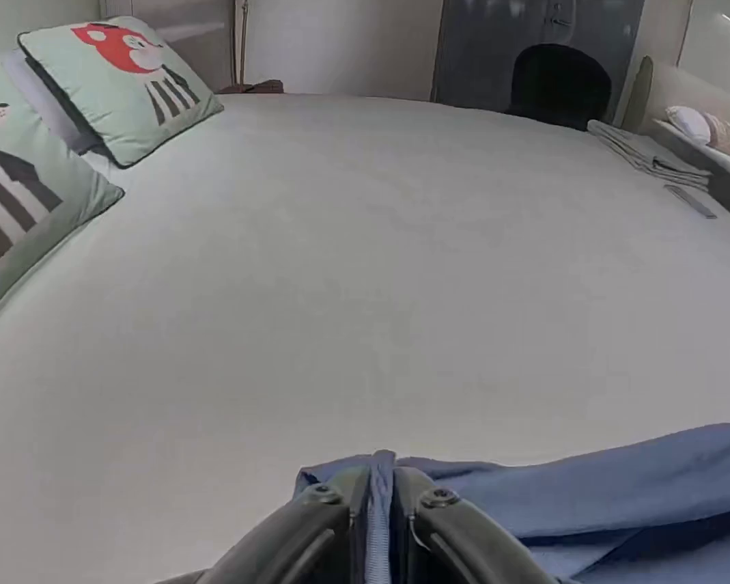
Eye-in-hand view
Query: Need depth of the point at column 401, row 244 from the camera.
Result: The camera is 44.6 cm from the point at column 401, row 244.
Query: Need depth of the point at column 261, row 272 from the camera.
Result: The camera is 39.4 cm from the point at column 261, row 272.
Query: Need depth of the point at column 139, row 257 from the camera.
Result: The camera is 41.0 cm from the point at column 139, row 257.
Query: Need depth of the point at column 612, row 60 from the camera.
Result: The camera is 213.8 cm from the point at column 612, row 60.
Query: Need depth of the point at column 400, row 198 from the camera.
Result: The camera is 54.0 cm from the point at column 400, row 198.
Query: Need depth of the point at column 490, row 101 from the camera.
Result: The camera is 247.7 cm from the point at column 490, row 101.
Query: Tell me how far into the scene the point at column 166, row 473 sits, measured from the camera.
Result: The depth is 22.6 cm.
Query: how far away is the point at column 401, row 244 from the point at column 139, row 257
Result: Roughly 31.0 cm in a straight line.
